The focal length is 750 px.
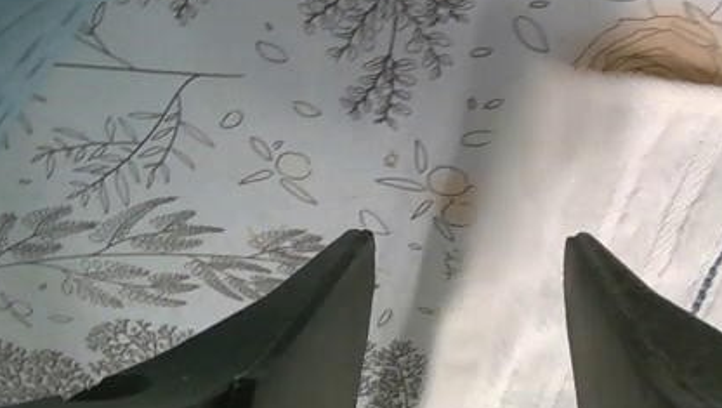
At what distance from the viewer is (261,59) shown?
16.8cm

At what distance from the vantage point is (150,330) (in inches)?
8.82

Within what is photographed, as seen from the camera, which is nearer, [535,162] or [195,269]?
[535,162]

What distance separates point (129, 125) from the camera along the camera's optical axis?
0.18 metres

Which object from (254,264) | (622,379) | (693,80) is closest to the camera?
(622,379)

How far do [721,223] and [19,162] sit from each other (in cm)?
17.1

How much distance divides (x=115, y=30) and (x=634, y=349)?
0.13 metres

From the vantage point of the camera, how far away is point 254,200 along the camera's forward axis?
0.625ft

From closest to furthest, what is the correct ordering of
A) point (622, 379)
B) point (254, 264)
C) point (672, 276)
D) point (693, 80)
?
point (622, 379) < point (693, 80) < point (672, 276) < point (254, 264)

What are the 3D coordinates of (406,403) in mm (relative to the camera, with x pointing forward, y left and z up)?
(225, -14, -58)

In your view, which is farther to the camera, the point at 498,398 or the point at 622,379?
the point at 498,398

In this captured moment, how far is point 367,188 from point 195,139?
0.04 m

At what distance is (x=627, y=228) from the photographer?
17.6 cm

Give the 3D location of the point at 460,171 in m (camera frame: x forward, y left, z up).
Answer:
(0.175, -0.024, 0.008)

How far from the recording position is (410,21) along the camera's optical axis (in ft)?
0.51

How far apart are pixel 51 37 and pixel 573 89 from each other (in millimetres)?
103

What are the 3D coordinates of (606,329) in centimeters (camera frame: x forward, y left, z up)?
(9.5, -3.2, -1.6)

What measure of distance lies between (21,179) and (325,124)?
0.263 ft

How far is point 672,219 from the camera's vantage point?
0.17 m

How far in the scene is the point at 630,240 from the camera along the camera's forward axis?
0.18 metres

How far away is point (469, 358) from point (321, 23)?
10.3 cm

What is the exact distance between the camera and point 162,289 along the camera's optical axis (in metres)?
0.21

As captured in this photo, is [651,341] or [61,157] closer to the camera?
[651,341]
